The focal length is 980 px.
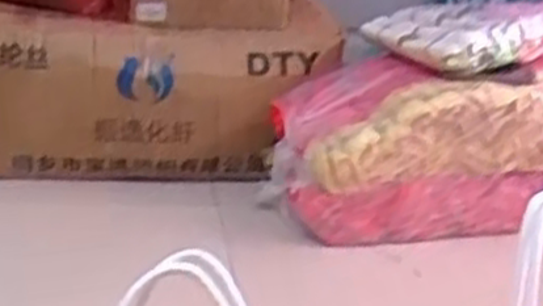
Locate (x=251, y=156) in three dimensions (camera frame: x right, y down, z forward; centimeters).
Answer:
(-3.7, 0.7, 176.4)

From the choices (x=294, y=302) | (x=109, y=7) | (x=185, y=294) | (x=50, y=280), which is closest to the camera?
(x=185, y=294)

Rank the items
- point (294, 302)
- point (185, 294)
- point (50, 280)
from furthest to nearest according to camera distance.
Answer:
point (50, 280), point (294, 302), point (185, 294)

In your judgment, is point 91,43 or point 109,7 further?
point 109,7

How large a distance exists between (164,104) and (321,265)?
1.277 ft

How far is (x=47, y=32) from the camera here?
161.4 centimetres

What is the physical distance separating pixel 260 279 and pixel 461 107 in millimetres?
418

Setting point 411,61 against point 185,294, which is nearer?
point 185,294

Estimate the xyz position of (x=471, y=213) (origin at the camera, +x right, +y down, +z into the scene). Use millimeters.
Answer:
(324, 98, 1624)

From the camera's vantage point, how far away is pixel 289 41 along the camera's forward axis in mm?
1709

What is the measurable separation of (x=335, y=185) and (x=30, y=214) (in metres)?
0.528

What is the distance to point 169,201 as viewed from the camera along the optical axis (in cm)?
171.8

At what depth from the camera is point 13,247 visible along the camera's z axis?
5.305ft

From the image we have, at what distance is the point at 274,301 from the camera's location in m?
1.484

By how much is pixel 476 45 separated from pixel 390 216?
1.005 feet

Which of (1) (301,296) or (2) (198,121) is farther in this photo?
(2) (198,121)

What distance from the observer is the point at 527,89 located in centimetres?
161.0

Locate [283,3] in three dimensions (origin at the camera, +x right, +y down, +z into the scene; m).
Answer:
(0.022, -0.277, 1.825)

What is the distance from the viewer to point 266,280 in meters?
1.502

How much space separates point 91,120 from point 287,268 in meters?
0.435

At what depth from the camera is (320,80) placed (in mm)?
1704

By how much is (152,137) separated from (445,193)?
501mm

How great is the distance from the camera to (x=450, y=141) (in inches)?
62.36
